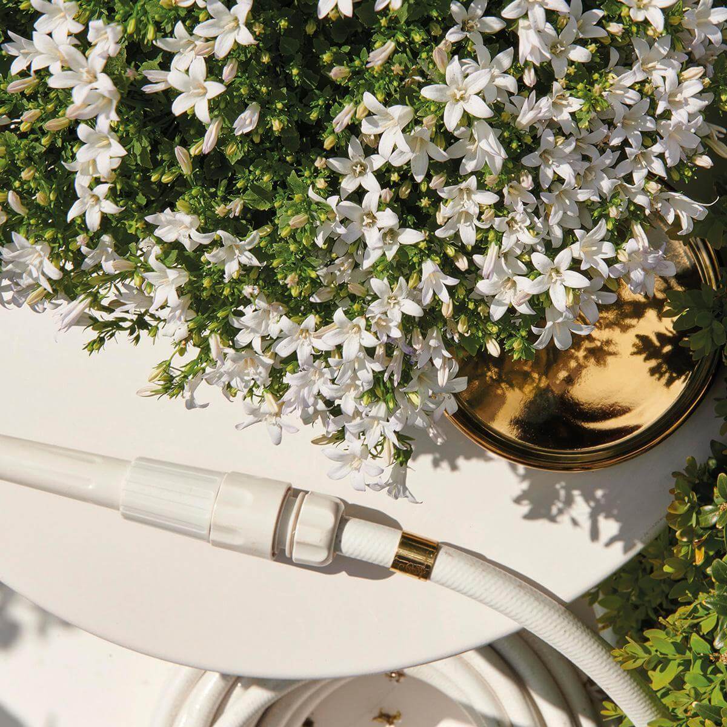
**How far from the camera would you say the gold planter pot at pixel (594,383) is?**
59.7cm.

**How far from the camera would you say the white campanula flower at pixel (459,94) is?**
42.8cm.

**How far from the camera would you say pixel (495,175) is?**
44.2cm.

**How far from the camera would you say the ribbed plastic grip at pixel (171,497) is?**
58.6cm.

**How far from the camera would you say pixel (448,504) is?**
60.8cm.

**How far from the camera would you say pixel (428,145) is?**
43.9cm.

